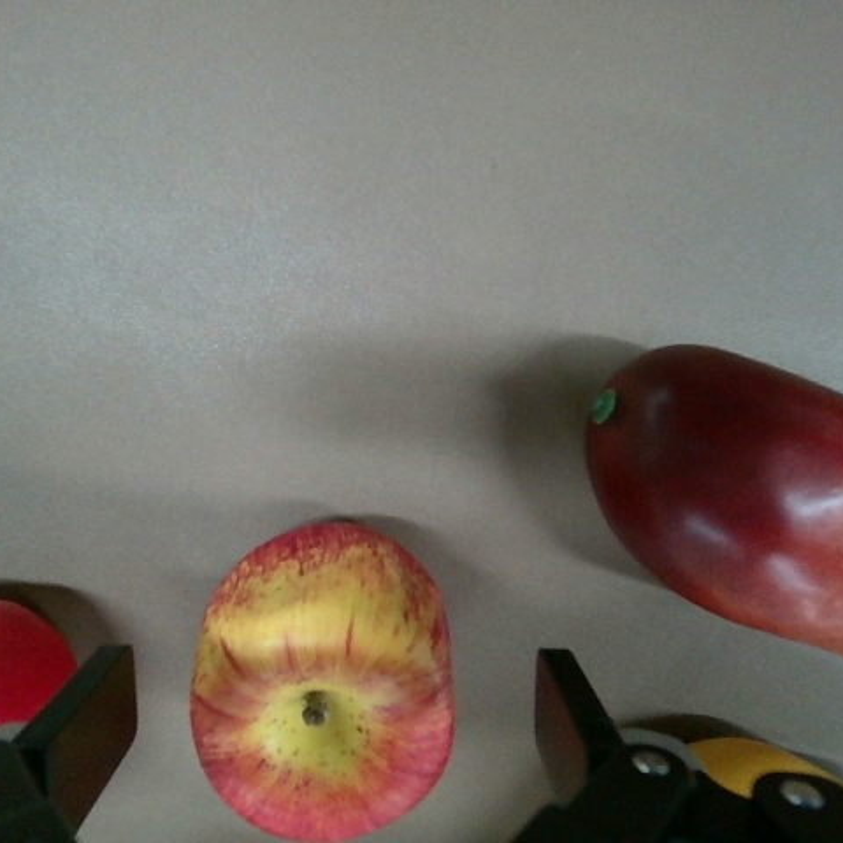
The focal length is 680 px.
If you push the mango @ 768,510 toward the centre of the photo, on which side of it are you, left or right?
right
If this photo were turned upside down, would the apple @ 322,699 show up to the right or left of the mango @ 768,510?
right
